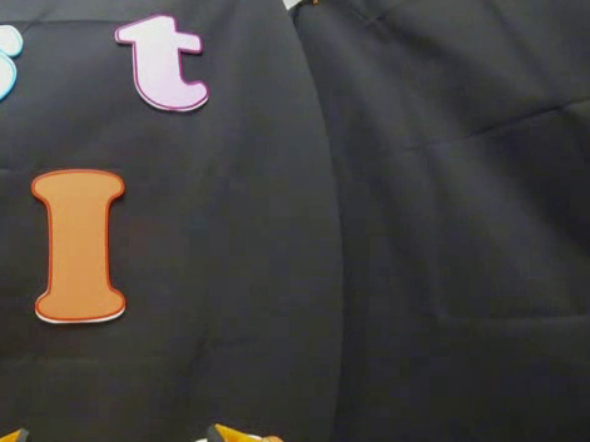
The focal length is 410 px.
[INFO] real distance pixel [173, 185] to pixel [261, 94]: 35.6 centimetres.
[INFO] range to pixel [257, 160]: 85.4 centimetres.
[INFO] lens-to-pixel [168, 173] distance: 73.3 centimetres.
[INFO] pixel [217, 329] depth: 73.4 centimetres.
[INFO] distant one of pixel [46, 50], pixel [261, 94]: Pixel [261, 94].
